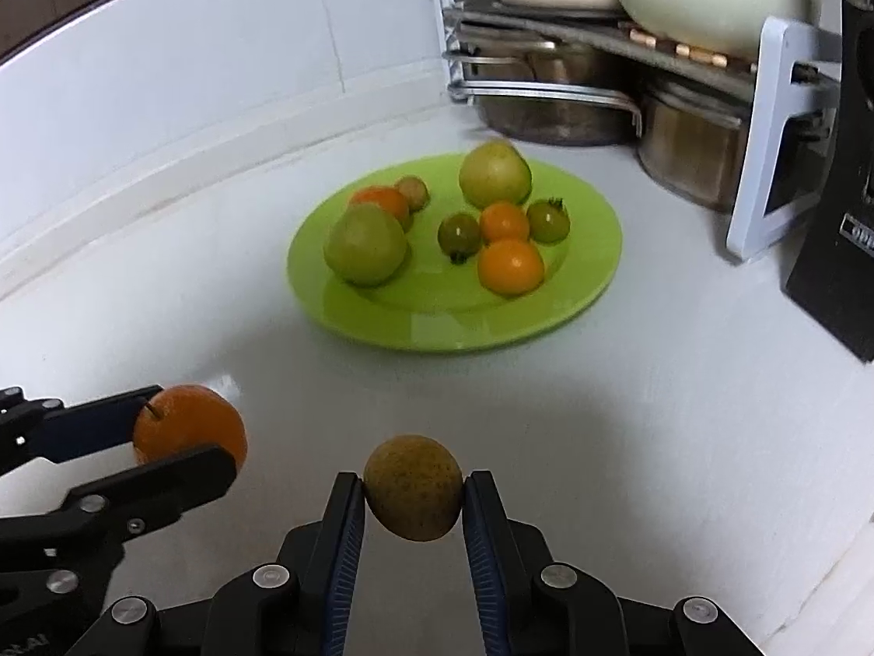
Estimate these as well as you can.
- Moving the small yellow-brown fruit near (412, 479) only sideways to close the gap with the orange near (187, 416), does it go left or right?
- left
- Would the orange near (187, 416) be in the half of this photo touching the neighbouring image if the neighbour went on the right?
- no
